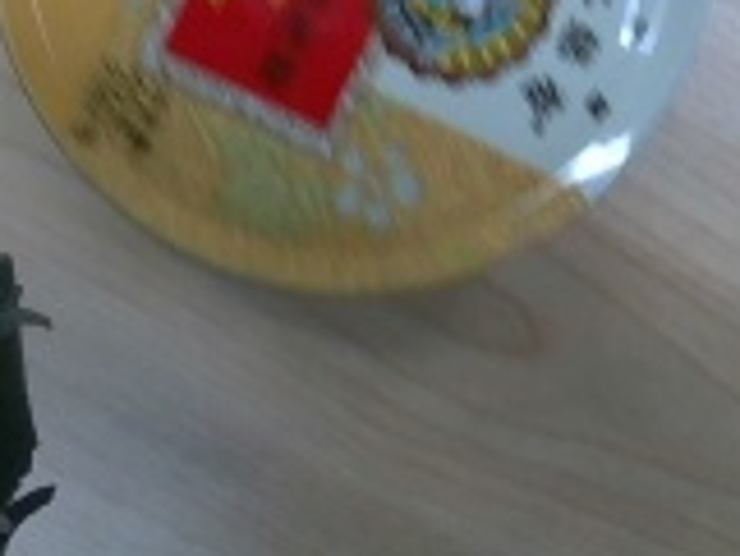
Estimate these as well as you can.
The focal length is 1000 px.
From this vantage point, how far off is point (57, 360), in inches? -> 4.8 in.
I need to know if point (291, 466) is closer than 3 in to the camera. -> No
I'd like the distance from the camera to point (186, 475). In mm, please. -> Its depth is about 125 mm.
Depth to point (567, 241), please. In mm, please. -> About 122 mm.
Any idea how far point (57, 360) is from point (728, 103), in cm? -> Straight line: 8.7 cm.
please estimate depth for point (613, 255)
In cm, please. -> Point (613, 255) sits about 12.3 cm away.
